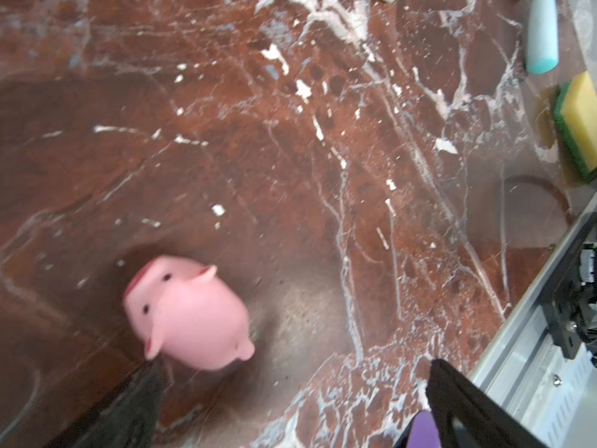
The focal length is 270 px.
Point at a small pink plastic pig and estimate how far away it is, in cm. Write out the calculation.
Pixel: (188, 315)
Edges: (168, 256), (205, 369)
Size in the image = sqrt((205 - 168)^2 + (369 - 256)^2) = 119 px
True size: about 4.1 cm
Depth = focal length * true size / size in the image = 270 * 4.1 / 119 = 9.3 cm
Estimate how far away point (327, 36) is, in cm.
17.2
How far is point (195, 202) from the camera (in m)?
0.125
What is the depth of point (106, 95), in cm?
11.2
